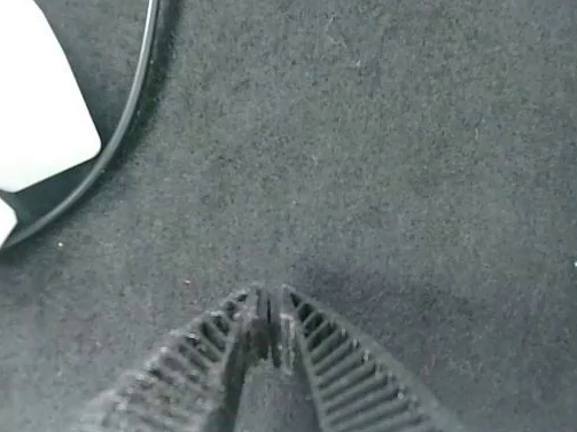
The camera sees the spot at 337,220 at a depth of 5 inches.
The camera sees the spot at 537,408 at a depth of 5 inches.
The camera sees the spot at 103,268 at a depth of 6 inches.
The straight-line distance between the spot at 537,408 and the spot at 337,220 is 3 inches.
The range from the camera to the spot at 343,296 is 5 inches.
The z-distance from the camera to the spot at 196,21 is 6 inches.
